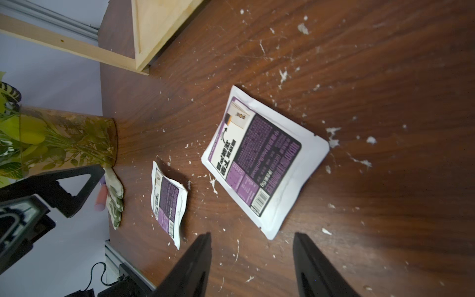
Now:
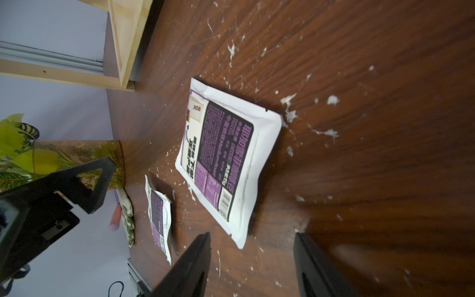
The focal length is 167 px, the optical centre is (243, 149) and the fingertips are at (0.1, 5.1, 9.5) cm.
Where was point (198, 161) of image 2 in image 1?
[235, 162]
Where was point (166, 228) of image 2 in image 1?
[179, 215]
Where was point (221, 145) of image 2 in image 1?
[265, 153]
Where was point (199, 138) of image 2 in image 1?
[240, 143]
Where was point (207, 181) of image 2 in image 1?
[242, 180]
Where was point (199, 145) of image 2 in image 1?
[238, 148]
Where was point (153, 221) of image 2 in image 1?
[161, 206]
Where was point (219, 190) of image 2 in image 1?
[255, 190]
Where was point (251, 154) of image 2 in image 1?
[295, 166]
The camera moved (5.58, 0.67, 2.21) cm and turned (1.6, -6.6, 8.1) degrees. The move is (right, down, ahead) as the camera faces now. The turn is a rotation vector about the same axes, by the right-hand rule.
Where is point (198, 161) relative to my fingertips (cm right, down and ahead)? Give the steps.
Same point in image 1: (235, 162)
Lens distortion: small
Without the rotation = (235, 162) rotated by (-1.6, 6.6, -8.1) degrees = (256, 166)
Parallax in x = 256 - 198 = 58 px
Pixels from centre = 256 - 243 = 13 px
Depth = (focal length * move right - pixels from centre * move ahead) / parallax = (167 * 5.58 - 13 * 2.21) / 58 = (931.86 - 28.73) / 58 = 903.13 / 58 = 15.6 cm
Right of the camera = (x - centre x) * depth / focal length = (198 - 243) * 15.6 / 167 = -4.2 cm
Down from the camera = (y - centre y) * depth / focal length = (161 - 149) * 15.6 / 167 = 1.1 cm
From the fingertips = (right, down, depth) - fingertips = (-4.2, 1.1, 15.6) - (0.1, 5.1, 9.5) = (-4.3, -4.0, 6.1) cm
Between the fingers? no
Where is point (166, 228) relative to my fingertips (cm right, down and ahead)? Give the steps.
Same point in image 1: (179, 215)
Lens distortion: small
Without the rotation = (179, 215) rotated by (-1.6, 6.6, -8.1) degrees = (209, 225)
Parallax in x = 209 - 166 = 43 px
Pixels from centre = 209 - 243 = -34 px
Depth = (focal length * move right - pixels from centre * move ahead) / parallax = (167 * 5.58 - (-34) * 2.21) / 43 = (931.86 - (-75.14)) / 43 = 1007 / 43 = 23.4 cm
Right of the camera ≈ -10.9 cm
Down from the camera ≈ 10.3 cm
From the fingertips = (right, down, depth) - fingertips = (-10.9, 10.3, 23.4) - (0.1, 5.1, 9.5) = (-11.0, 5.2, 13.9) cm
Between the fingers? no
